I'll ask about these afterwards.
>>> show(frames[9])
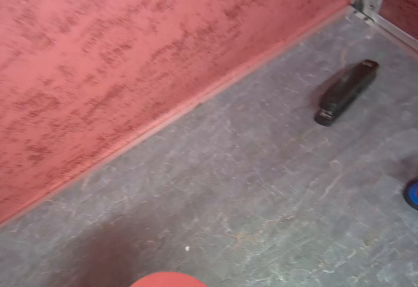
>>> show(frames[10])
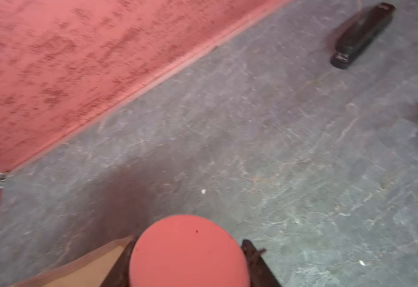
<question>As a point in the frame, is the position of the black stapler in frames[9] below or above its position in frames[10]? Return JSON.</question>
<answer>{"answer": "below"}</answer>
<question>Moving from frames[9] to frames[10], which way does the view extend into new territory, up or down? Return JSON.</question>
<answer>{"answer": "down"}</answer>
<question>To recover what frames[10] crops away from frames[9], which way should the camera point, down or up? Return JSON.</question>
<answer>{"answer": "up"}</answer>
